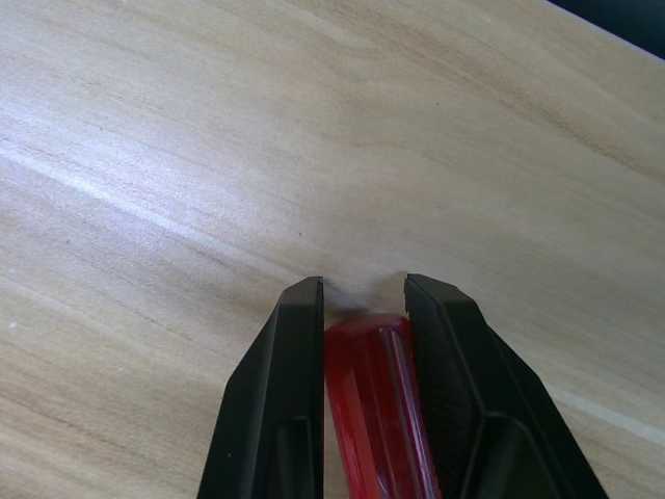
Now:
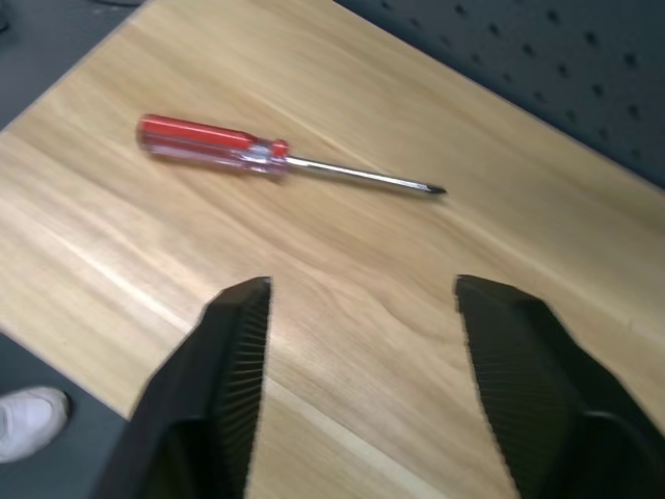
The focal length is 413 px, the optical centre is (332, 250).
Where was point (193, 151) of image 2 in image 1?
out of view
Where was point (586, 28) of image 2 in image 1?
out of view
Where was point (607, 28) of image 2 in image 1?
out of view
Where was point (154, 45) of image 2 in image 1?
out of view
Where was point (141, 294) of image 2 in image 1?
out of view
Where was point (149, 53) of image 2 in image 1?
out of view
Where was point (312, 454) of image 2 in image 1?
out of view
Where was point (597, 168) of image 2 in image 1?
out of view
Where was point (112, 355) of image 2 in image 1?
out of view
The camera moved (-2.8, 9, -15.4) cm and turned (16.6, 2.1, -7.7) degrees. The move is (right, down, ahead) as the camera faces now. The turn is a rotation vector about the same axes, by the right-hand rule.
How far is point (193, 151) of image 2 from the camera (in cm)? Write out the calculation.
Same point in image 1: out of view, so can't triangulate
Depth ≈ 23.7 cm
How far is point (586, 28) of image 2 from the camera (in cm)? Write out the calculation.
Same point in image 1: out of view, so can't triangulate
Depth ≈ 22.0 cm
